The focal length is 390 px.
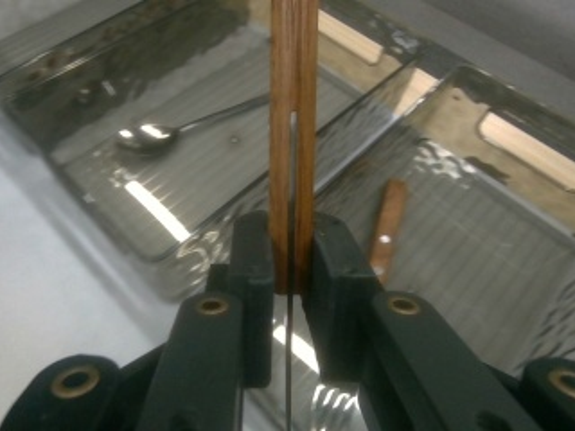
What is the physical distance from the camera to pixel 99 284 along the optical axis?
25.2 centimetres

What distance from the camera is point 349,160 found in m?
0.230

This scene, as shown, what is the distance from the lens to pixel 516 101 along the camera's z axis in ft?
0.939

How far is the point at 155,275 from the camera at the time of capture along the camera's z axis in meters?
0.207

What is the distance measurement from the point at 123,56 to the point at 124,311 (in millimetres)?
185

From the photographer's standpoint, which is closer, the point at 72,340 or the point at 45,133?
the point at 72,340

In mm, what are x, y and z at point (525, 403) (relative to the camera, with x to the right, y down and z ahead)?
(35, 27, 60)

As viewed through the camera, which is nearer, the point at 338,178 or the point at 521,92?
the point at 338,178

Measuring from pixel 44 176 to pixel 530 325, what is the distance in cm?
36.9

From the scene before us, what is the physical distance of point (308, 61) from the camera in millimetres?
76

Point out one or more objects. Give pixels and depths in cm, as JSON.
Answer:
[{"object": "wooden-handled knife", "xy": [293, 135], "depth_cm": 8.1}]

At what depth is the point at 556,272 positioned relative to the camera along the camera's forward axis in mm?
303

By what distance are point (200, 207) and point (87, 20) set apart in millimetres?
255

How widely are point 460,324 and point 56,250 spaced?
0.282m

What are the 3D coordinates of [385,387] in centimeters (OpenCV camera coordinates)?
(1.6, 2.9, 6.7)

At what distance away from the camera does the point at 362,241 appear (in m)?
0.291

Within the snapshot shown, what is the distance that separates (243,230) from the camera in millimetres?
92

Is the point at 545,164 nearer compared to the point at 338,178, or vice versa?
the point at 338,178
